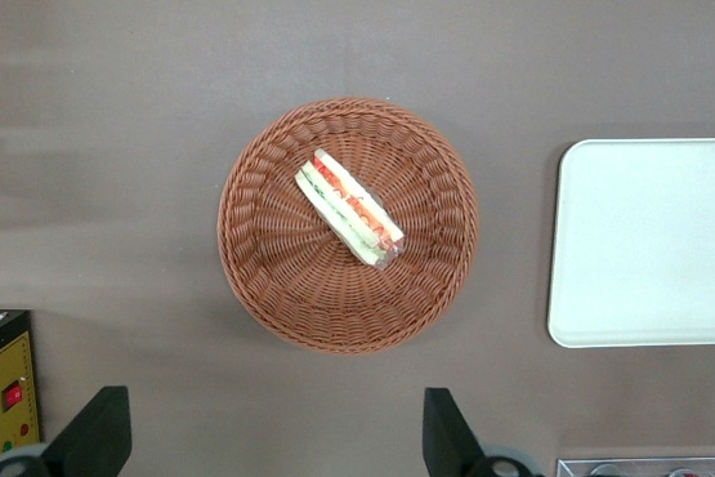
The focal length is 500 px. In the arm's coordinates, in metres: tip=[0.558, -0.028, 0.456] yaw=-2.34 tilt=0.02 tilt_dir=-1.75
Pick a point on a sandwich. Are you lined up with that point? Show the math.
Sandwich: at (345, 208)
Spot straight below the gripper: (300, 221)
Error right in the image ≈ 0.049 m
Error up in the image ≈ 0.024 m
Image right, in the arm's axes = (cos(yaw), sin(yaw)) = (cos(-2.34), sin(-2.34)) = (-0.696, -0.718)
Image up, in the arm's axes = (-sin(yaw), cos(yaw)) = (0.718, -0.696)
Move = error right × image right + error up × image up = 0.049 × (-0.696, -0.718) + 0.024 × (0.718, -0.696) = (-0.017, -0.052) m
Target = tip + move = (0.558, -0.028) + (-0.017, -0.052) = (0.541, -0.080) m
Length of the move = √((-0.017)² + (-0.052)²) = 0.055 m
Lined up (within 0.02 m)? 0.055 ≥ 0.02, so no
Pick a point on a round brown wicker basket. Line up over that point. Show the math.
Round brown wicker basket: at (268, 280)
Spot straight below the gripper: (300, 221)
Error right in the image ≈ -0.039 m
Error up in the image ≈ -0.071 m
Image right, in the arm's axes = (cos(yaw), sin(yaw)) = (cos(-2.34), sin(-2.34)) = (-0.696, -0.718)
Image up, in the arm's axes = (-sin(yaw), cos(yaw)) = (0.718, -0.696)
Move = error right × image right + error up × image up = -0.039 × (-0.696, -0.718) + (-0.071) × (0.718, -0.696) = (-0.024, 0.077) m
Target = tip + move = (0.558, -0.028) + (-0.024, 0.077) = (0.534, 0.049) m
Length of the move = √((-0.024)² + 0.077²) = 0.081 m
Lined up already (within 0.02 m)? 0.081 ≥ 0.02, so no
